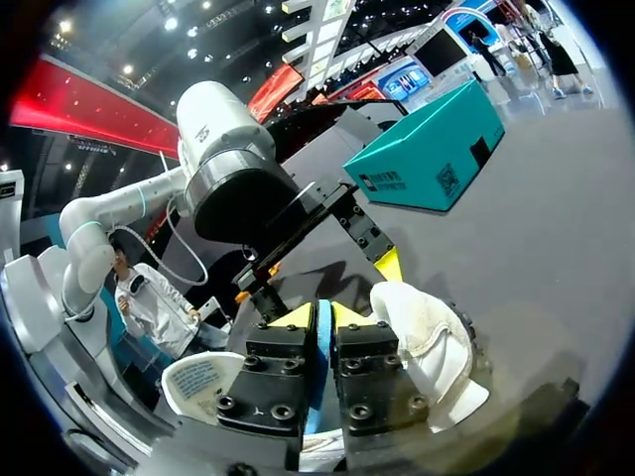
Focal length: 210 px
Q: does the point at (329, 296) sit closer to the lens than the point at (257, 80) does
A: Yes
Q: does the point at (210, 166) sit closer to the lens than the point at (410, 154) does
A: Yes
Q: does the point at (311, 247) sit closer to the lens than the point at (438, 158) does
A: No
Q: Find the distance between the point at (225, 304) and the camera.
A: 237.7 centimetres
